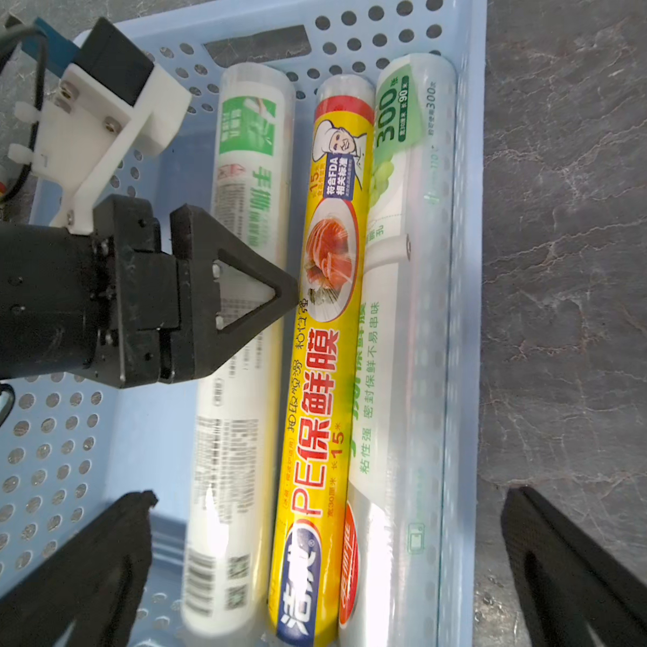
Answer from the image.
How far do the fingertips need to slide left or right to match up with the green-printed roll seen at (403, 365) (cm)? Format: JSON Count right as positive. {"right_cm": 4}
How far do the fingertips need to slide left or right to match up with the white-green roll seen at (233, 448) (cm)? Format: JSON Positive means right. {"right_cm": -5}
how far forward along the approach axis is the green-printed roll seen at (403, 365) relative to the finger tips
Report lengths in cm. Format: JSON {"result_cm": 9}
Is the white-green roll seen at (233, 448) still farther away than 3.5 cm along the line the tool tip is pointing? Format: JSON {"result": true}
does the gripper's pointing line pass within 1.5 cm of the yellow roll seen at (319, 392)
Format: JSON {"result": false}
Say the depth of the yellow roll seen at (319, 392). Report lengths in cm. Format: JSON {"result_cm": 20}
